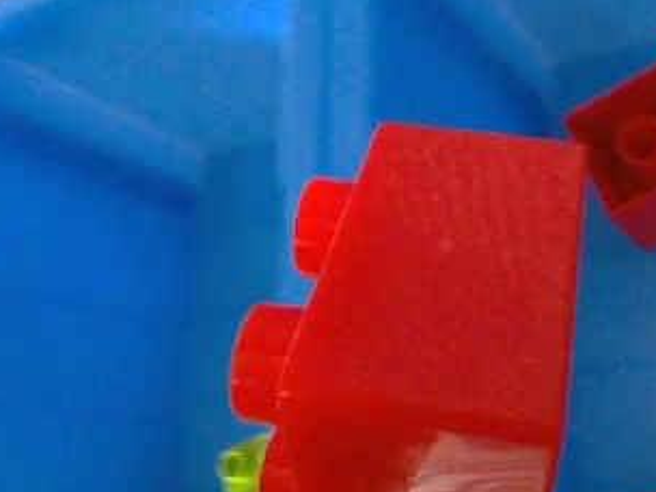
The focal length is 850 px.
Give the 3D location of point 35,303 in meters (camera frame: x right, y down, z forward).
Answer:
(-0.095, 0.019, 0.285)

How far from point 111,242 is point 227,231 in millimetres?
47

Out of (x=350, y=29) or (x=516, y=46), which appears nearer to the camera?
(x=350, y=29)

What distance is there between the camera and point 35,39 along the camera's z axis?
278 mm

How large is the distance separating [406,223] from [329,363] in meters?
0.015

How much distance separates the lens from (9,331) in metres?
0.276

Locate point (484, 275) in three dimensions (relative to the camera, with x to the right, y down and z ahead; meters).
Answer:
(0.012, 0.002, 0.065)

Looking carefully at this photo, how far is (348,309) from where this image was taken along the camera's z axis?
0.211ft

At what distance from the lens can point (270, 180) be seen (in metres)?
0.337

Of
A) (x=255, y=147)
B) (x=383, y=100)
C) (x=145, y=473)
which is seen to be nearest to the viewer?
(x=383, y=100)

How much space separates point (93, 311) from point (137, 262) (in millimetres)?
28

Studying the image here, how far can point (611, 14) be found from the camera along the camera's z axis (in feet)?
0.820

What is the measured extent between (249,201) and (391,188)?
0.886 ft

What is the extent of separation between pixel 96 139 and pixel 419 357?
0.903 ft

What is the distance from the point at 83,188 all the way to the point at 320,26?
148 mm

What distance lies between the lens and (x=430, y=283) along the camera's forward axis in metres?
0.065

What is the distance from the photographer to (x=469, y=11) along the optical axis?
9.07 inches

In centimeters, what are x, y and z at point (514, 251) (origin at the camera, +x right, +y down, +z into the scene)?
(1.5, 0.0, 6.7)

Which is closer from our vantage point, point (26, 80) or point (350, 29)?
point (350, 29)

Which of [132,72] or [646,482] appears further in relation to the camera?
[132,72]

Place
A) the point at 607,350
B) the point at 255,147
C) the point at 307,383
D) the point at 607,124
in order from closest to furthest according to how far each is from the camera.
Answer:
1. the point at 307,383
2. the point at 607,124
3. the point at 607,350
4. the point at 255,147

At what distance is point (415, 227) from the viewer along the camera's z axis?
0.228 ft

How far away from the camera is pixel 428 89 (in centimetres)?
20.1
